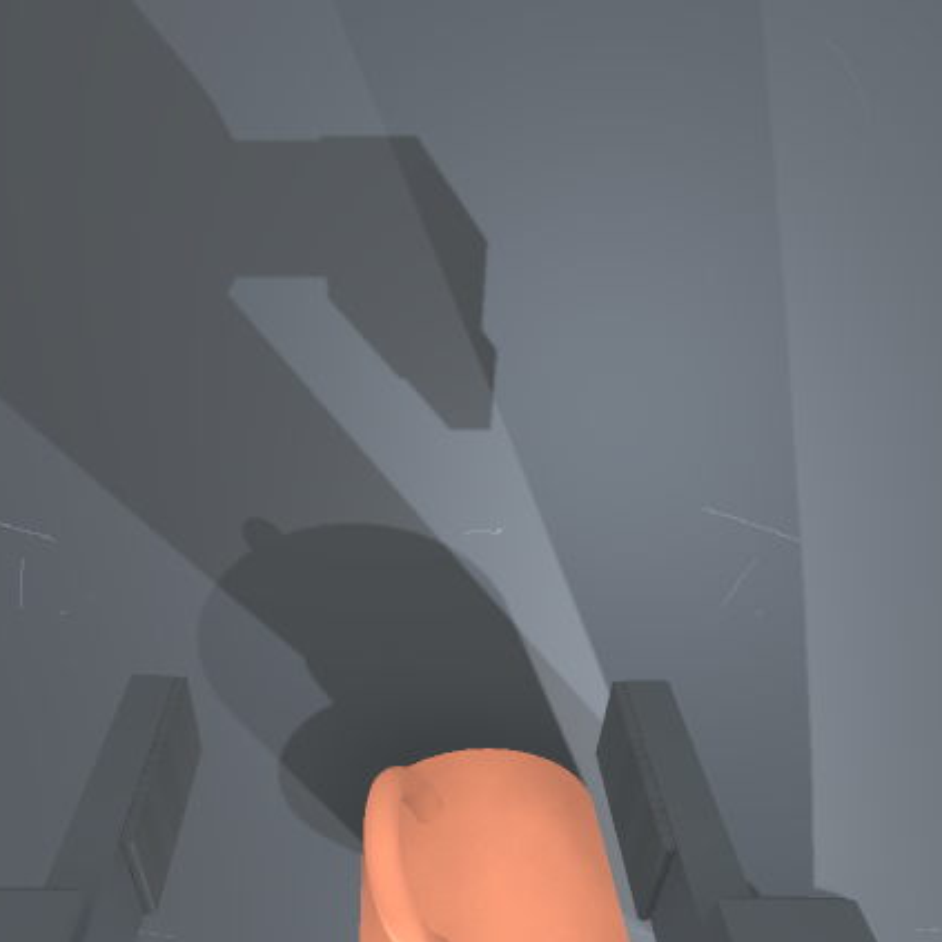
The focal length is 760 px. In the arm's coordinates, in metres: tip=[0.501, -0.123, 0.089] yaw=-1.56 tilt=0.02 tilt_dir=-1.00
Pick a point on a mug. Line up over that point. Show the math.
Mug: at (493, 923)
Going straight down, the gripper lands at: (396, 502)
Gap right in the image: about 0.027 m
Gap up in the image: about -0.100 m
Image right, in the arm's axes = (cos(yaw), sin(yaw)) = (cos(-1.56), sin(-1.56)) = (0.011, -1.000)
Image up, in the arm's axes = (-sin(yaw), cos(yaw)) = (1.000, 0.011)
Move = gap right * image right + gap up * image up = 0.027 * (0.011, -1.000) + (-0.100) * (1.000, 0.011) = (-0.100, -0.028) m
New position = tip + move = (0.501, -0.123) + (-0.100, -0.028) = (0.401, -0.151) m
Length of the move = sqrt((-0.100)^2 + (-0.028)^2) = 0.104 m
Lined up before the move (within 0.02 m)? 0.104 >= 0.02, so no
